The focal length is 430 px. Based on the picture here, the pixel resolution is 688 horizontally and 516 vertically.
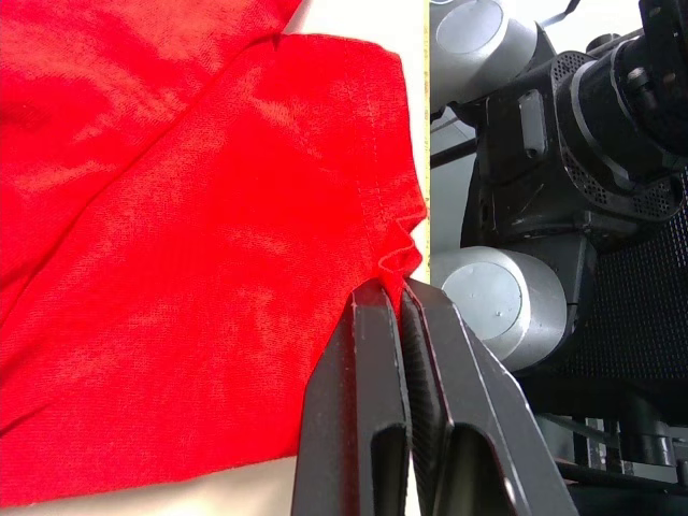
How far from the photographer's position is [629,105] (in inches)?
9.60

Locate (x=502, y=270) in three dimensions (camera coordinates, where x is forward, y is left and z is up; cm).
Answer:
(28.9, -10.8, -0.9)

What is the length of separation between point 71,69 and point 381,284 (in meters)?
0.09

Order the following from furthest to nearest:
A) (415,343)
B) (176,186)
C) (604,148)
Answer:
(604,148), (176,186), (415,343)

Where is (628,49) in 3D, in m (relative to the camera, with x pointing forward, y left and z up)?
(0.243, -0.166, 0.121)

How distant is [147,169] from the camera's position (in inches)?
3.98

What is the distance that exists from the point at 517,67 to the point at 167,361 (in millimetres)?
368

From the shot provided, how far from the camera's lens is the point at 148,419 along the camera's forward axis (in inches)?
3.54

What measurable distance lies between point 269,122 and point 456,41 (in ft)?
1.02

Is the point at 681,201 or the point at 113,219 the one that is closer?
the point at 113,219

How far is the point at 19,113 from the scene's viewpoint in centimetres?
9.6

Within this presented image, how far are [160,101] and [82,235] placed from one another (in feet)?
0.13

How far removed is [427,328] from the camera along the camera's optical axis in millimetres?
71

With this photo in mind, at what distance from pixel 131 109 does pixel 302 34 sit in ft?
0.17

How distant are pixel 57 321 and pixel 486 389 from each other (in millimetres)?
87

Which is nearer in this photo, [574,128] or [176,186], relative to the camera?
[176,186]

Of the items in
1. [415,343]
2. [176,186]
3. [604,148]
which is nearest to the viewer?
[415,343]

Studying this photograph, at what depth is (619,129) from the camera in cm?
24.9

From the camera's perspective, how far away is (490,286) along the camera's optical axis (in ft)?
0.96

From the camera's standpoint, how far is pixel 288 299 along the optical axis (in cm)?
10.7

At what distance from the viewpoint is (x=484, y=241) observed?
1.188 ft

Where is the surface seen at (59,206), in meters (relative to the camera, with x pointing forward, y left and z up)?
(0.095, 0.064, 0.011)

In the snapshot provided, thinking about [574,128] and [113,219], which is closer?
[113,219]
